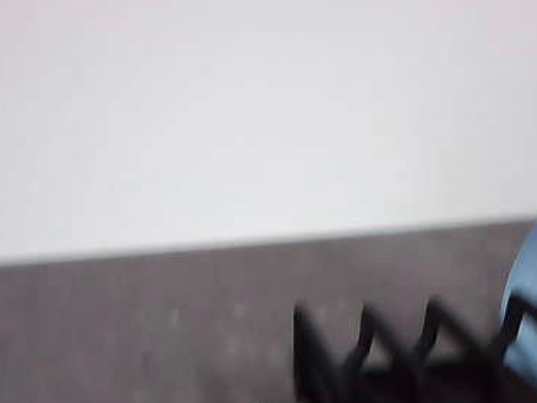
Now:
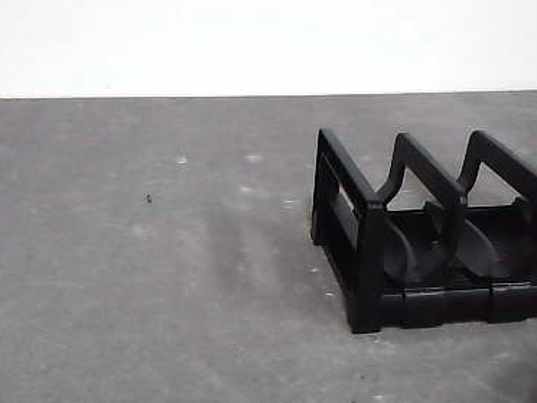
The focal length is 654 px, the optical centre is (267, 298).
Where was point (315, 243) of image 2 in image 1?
[298, 402]
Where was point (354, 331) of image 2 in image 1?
out of view
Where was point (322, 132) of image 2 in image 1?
[297, 308]
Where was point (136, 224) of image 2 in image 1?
[134, 391]
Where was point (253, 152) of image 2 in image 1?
[239, 304]
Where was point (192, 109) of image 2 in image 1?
[182, 262]
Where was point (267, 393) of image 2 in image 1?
out of view
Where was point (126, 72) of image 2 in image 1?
[120, 231]
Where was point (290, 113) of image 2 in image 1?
[271, 261]
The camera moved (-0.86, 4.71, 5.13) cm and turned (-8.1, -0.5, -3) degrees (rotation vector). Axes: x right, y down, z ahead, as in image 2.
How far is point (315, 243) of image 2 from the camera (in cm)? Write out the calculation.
Match in image 1: (298, 402)
Lens distortion: small
Corrected for the turn = (298, 402) rotated by (8.1, 0.5, 3) degrees = (300, 310)
Parallax in y = 310 - 243 = 67 px
Pixels from centre = 310 - 298 = 12 px
Depth = (focal length * move down - pixels from centre * move ahead) / parallax = (654 * 4.71 - 12 * 5.13) / 67 = (3080.34 - 61.56) / 67 = 3018.78 / 67 = 45.1 cm
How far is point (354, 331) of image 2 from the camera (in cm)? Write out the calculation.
Match in image 1: out of view, so can't triangulate
Estimated depth ~ 36.6 cm
